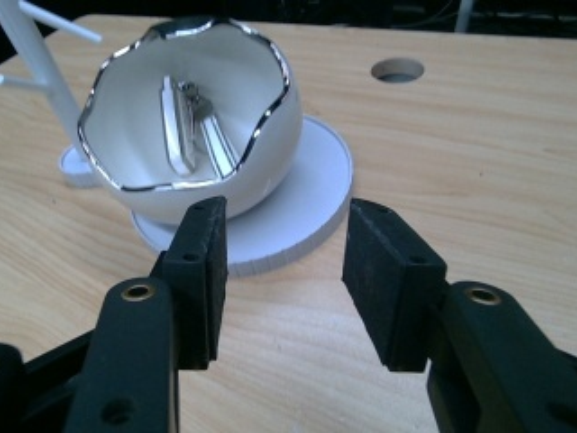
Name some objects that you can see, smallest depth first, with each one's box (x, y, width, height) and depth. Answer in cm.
1. white round plate: [132, 115, 221, 161]; 26.4 cm
2. white ceramic bowl: [78, 18, 225, 206]; 28.1 cm

